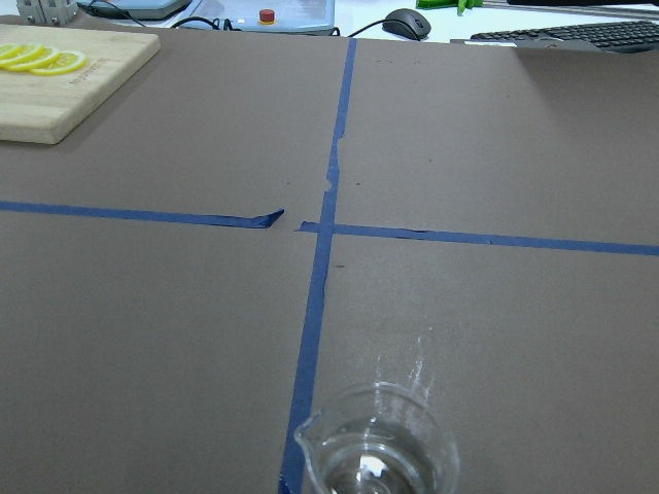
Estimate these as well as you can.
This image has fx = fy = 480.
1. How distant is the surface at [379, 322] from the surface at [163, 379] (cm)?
The distance is about 11.9 centimeters.
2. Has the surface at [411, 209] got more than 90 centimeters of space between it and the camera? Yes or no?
No
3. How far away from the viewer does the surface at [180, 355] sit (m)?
The depth is 0.251 meters.
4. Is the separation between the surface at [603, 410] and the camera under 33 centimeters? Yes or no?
Yes
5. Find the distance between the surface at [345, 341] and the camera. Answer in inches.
That's 10.3 inches.
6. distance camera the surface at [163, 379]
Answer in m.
Maybe 0.240 meters.
